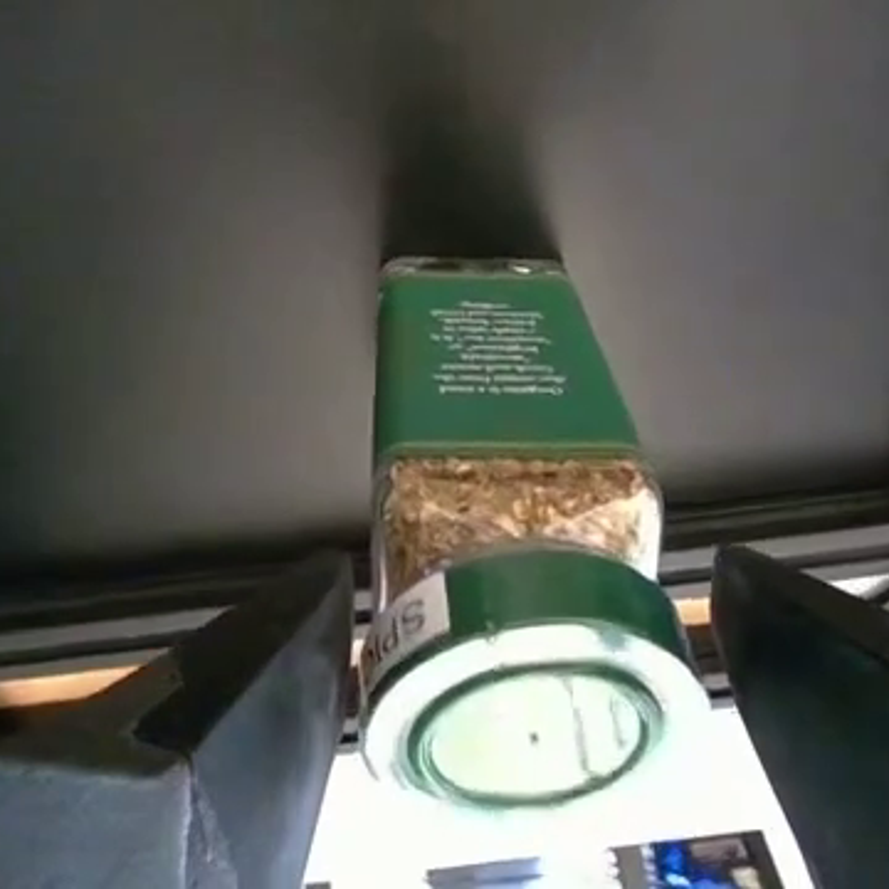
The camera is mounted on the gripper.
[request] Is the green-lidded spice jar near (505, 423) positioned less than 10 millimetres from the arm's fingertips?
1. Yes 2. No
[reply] 2.
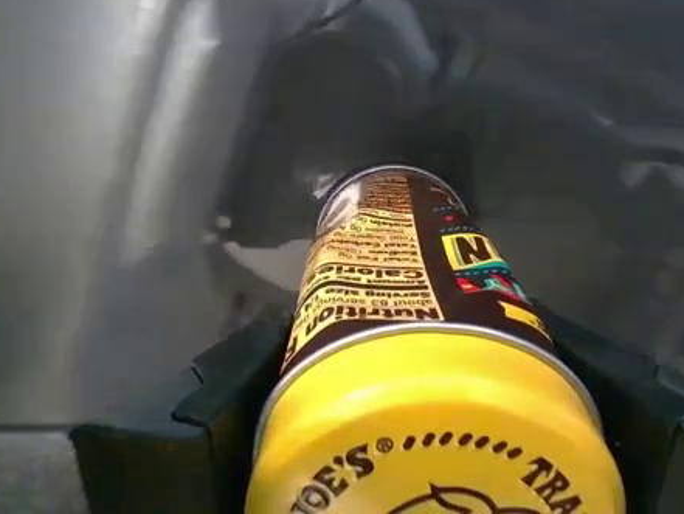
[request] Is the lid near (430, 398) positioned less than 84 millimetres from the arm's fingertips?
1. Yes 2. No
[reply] 1.
